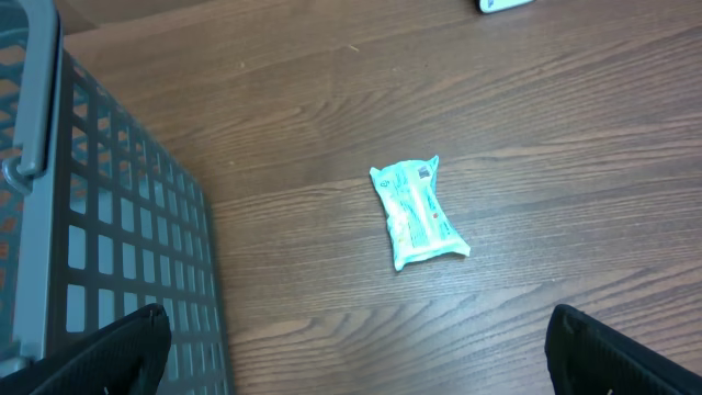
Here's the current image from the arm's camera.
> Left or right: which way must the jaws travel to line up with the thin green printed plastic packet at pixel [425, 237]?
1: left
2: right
2
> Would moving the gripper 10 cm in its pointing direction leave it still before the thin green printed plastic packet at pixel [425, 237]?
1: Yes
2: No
1
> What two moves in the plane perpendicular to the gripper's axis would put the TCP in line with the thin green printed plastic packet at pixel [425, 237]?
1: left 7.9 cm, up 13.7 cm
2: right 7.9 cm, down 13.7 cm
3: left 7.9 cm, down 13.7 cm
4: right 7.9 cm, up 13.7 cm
2
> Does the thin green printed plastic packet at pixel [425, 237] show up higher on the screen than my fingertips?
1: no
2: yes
2
